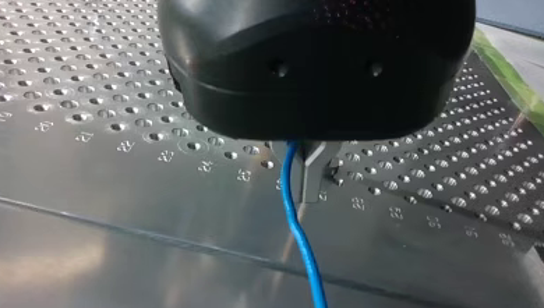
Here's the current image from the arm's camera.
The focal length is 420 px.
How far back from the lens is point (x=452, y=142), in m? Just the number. 0.301
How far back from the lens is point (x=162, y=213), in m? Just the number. 0.177
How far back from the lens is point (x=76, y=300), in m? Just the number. 0.135
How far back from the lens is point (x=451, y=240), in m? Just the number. 0.207
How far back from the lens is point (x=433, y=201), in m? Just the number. 0.233
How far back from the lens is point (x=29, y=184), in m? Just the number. 0.173
